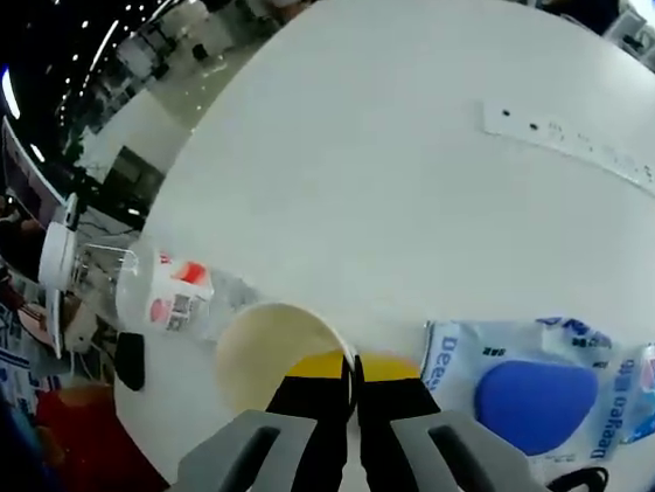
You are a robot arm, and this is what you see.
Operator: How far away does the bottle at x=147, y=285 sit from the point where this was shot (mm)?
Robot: Roughly 105 mm
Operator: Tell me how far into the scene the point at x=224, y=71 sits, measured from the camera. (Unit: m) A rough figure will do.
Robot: Roughly 2.33 m
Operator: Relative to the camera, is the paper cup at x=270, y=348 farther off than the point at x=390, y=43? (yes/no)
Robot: No
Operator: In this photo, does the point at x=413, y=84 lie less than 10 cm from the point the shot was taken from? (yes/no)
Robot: No
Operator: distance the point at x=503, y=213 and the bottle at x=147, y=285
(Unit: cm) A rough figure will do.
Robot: Roughly 24 cm
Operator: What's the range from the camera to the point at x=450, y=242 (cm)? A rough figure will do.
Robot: Roughly 17 cm
